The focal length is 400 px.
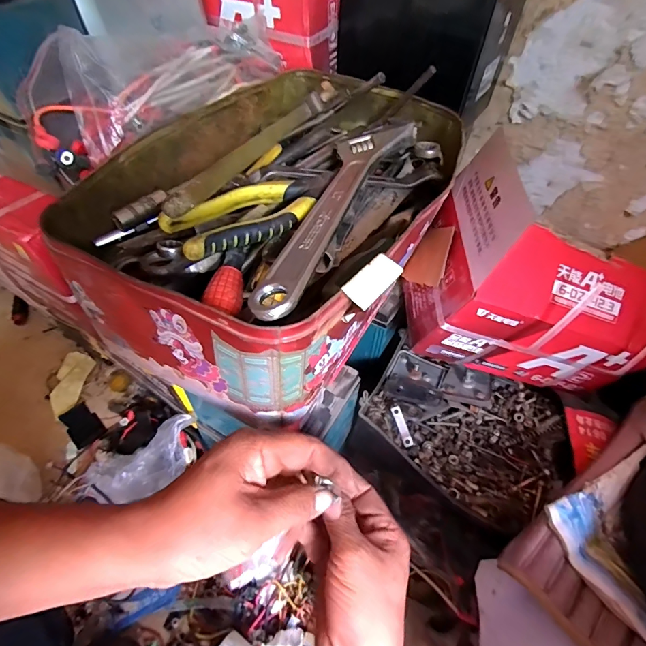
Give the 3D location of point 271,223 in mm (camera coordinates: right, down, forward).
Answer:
(-39, -75, 297)

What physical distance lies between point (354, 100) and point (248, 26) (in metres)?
0.161

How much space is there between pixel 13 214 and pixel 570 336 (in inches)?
27.03

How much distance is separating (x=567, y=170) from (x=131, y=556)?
72.2 cm

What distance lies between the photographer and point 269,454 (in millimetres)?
270

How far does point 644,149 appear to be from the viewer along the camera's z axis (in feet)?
1.795

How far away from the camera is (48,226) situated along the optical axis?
0.310 metres

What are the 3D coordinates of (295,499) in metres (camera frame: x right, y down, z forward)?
(-0.018, 0.118, 0.265)

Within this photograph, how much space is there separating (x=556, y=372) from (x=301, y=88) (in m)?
0.521

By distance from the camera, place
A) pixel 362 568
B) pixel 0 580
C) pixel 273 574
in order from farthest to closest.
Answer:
1. pixel 273 574
2. pixel 362 568
3. pixel 0 580

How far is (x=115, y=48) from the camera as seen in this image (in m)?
0.396

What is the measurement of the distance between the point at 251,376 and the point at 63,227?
0.678 feet

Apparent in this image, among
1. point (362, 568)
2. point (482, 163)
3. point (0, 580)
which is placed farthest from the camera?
point (482, 163)

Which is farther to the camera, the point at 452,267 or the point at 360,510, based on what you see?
the point at 452,267

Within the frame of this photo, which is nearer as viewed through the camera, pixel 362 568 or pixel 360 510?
pixel 362 568

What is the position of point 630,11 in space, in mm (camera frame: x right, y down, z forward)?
(368, -372, 473)

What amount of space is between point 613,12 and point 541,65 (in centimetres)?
8.9

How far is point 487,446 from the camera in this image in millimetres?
581

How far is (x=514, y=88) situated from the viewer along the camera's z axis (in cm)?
58.6

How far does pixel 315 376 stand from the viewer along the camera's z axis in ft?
0.991

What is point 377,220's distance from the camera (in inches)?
15.79

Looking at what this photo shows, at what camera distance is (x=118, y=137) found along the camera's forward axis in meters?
0.371

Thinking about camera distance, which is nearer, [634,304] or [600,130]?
[634,304]
